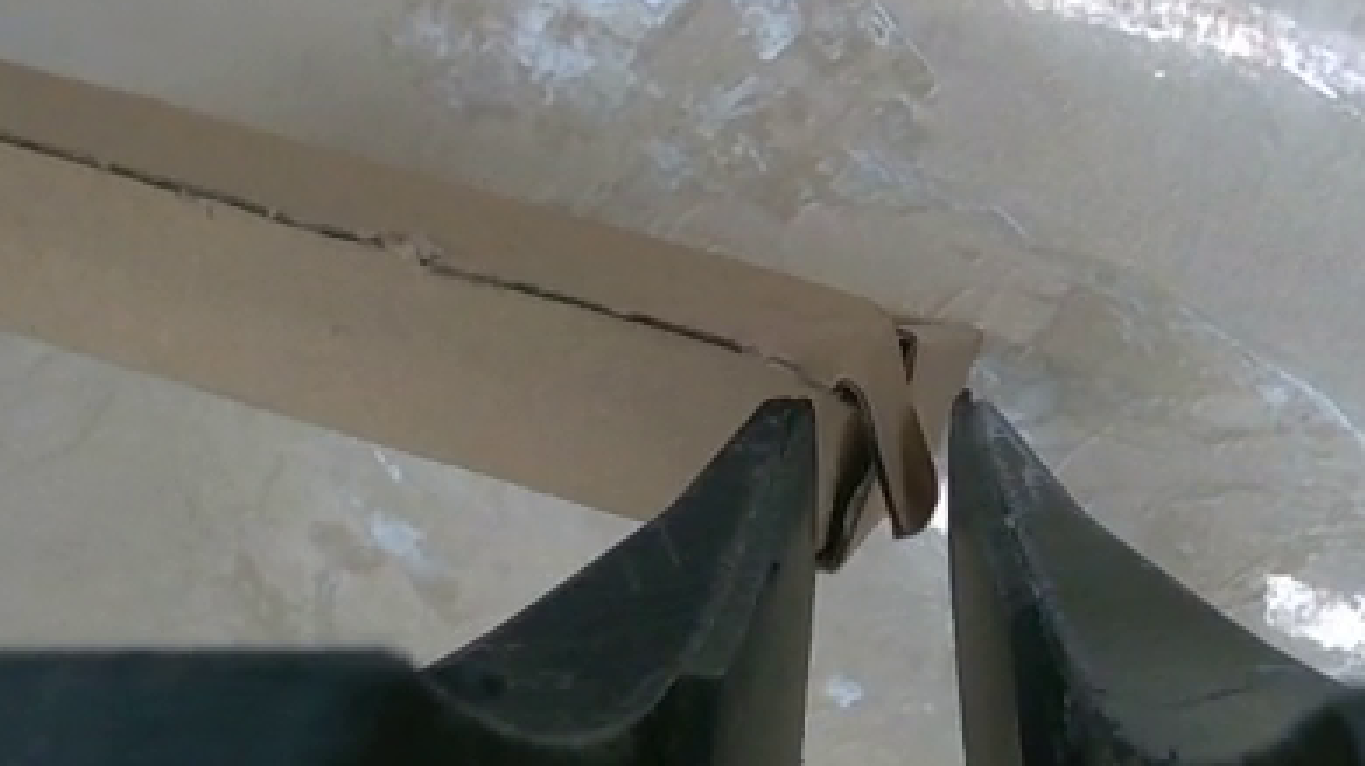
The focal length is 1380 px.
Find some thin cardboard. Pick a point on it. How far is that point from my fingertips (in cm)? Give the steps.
Where the fingertips would meet: at (876, 428), depth ≈ 14.9 cm
Thin cardboard: at (460, 327), depth ≈ 17.4 cm
Ahead = object depth - fingertip depth = 17.4 - 14.9 = 2.5 cm
Right of the fingertips ≈ -5.3 cm
Down from the fingertips ≈ -1.0 cm
Distance = sqrt(ahead^2 + right^2 + down^2) = sqrt(2.5^2 + (-5.3)^2 + (-1.0)^2) = 5.9 cm
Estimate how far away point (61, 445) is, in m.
0.33
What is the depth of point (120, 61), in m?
0.32
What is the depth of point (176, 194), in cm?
17.4
